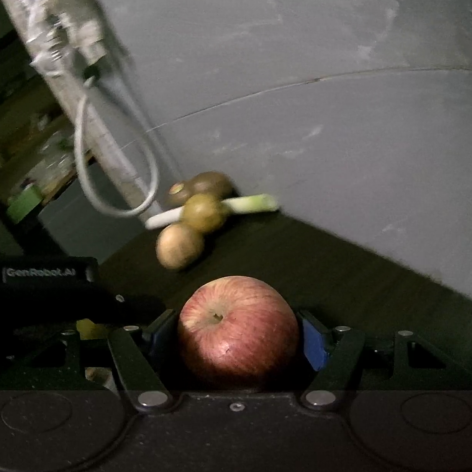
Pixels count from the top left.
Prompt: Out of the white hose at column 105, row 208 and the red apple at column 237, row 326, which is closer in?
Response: red apple

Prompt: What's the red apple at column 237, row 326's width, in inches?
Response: 2.1

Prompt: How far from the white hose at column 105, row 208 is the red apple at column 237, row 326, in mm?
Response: 569

